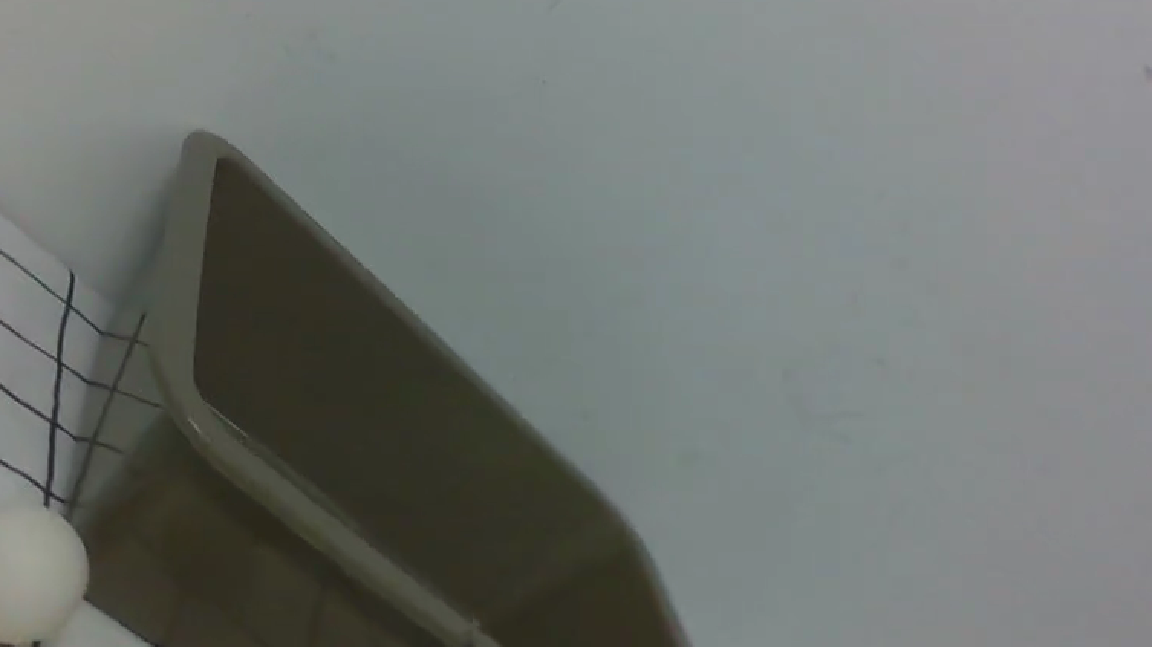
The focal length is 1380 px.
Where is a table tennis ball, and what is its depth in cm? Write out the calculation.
Position in the image: (14, 555)
Edge pixels: (13, 507), (13, 643)
Span in the image = 643 - 507 = 136 px
Actual span: about 3.9 cm
Distance = focal length * actual span / span in the image = 1380 * 3.9 / 136 = 39.6 cm
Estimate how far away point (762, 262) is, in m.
0.625
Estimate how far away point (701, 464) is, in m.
0.684
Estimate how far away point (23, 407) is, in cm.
50.8
